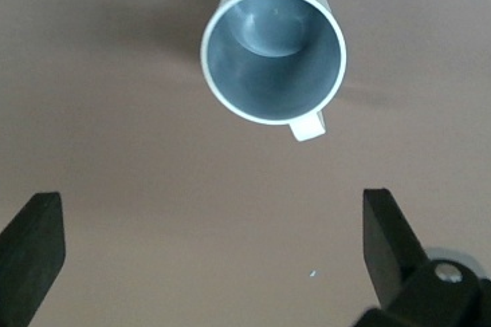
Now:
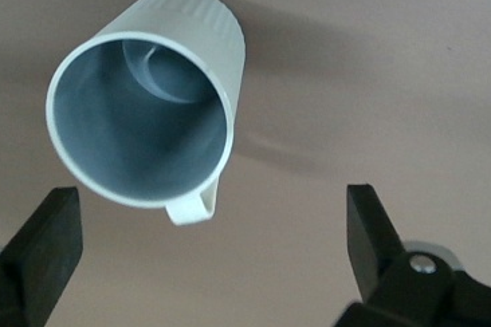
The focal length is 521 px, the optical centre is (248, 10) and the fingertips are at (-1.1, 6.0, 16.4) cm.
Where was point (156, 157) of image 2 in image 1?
[275, 92]
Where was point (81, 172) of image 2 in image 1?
[231, 105]
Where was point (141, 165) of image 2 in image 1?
[268, 97]
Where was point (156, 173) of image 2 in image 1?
[279, 102]
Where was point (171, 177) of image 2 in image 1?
[290, 103]
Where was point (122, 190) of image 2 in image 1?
[260, 114]
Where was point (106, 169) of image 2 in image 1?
[244, 102]
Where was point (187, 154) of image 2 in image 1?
[299, 87]
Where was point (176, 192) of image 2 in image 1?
[297, 113]
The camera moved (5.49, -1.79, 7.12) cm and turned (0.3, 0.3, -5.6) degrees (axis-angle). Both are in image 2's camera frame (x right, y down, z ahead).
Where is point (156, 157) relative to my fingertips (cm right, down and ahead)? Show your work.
In image 1: (275, 92)
Lens distortion: small
With the camera's turn undone = (275, 92) rotated by (-0.3, -0.3, 5.6) degrees = (264, 97)
Disparity in x = 264 − 156 = 108 px
Pixels from centre = 264 − 248 = 16 px
Depth = (focal length × move right − pixels from centre × move ahead) ÷ disparity = (521 × 5.49 − 16 × 7.12) ÷ 108 = (2860.29 − 113.92) ÷ 108 = 2746.37 ÷ 108 = 25.4 cm
Right of the camera = (x − centre x) × depth ÷ focal length = (156 − 248) × 25.4 ÷ 521 = -4.5 cm
Down from the camera = (y − centre y) × depth ÷ focal length = (157 − 10) × 25.4 ÷ 521 = 7.2 cm
Offset = (right, down, depth) − fingertips = (-4.5, 7.2, 25.4) − (-1.1, 6.0, 16.4) = (-3.4, 1.2, 9.0) cm
Would closing now pinch that exact spot? no
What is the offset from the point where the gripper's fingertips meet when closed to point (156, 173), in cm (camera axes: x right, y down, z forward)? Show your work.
In image 1: (279, 102)
Lens distortion: small
With the camera's turn undone = (279, 102) rotated by (-0.3, -0.3, 5.6) degrees = (267, 107)
Disparity in x = 267 − 156 = 111 px
Pixels from centre = 267 − 248 = 19 px
Depth = (focal length × move right − pixels from centre × move ahead) ÷ disparity = (521 × 5.49 − 19 × 7.12) ÷ 111 = (2860.29 − 135.28) ÷ 111 = 2725.01 ÷ 111 = 24.5 cm
Right of the camera = (x − centre x) × depth ÷ focal length = (156 − 248) × 24.5 ÷ 521 = -4.3 cm
Down from the camera = (y − centre y) × depth ÷ focal length = (173 − 10) × 24.5 ÷ 521 = 7.7 cm
Offset = (right, down, depth) − fingertips = (-4.3, 7.7, 24.5) − (-1.1, 6.0, 16.4) = (-3.2, 1.7, 8.1) cm
Would closing now pinch that exact spot? no
